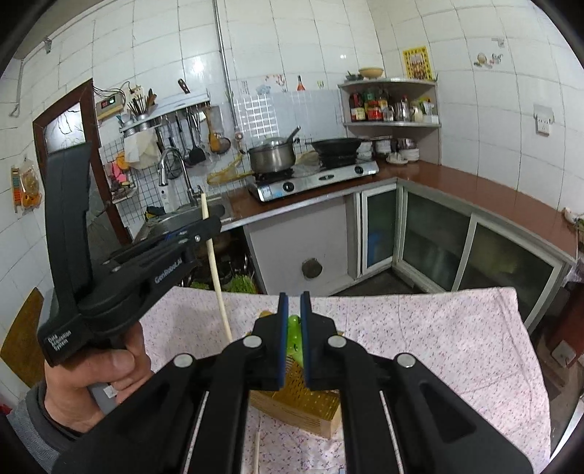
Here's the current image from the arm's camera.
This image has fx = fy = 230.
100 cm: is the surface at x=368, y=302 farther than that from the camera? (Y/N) N.
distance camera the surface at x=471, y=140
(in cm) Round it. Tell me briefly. The surface at x=471, y=140 sits about 104 cm away.
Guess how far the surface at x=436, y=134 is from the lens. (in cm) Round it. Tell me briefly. The surface at x=436, y=134 sits about 130 cm away.
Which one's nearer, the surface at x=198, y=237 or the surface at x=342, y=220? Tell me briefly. The surface at x=198, y=237.
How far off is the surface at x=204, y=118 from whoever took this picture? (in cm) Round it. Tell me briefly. 116 cm from the camera.
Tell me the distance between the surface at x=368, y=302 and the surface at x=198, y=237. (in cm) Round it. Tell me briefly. Approximately 40 cm.
